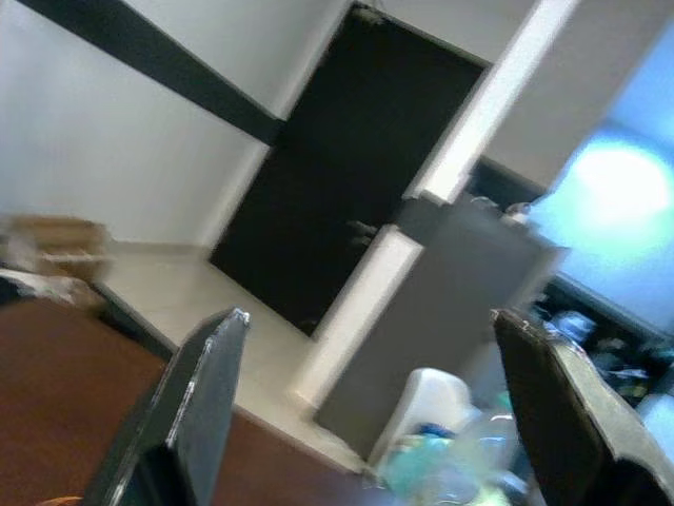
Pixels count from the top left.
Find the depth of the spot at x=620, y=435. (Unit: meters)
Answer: 0.067 meters
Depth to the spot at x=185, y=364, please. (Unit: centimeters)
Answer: 8.1 centimeters
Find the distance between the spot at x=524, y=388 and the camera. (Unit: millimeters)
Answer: 92 millimeters
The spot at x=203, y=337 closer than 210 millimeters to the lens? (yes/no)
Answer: yes
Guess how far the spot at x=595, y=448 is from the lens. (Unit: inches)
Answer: 2.6 inches
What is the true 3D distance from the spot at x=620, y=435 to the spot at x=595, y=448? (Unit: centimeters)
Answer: 0.5 centimeters
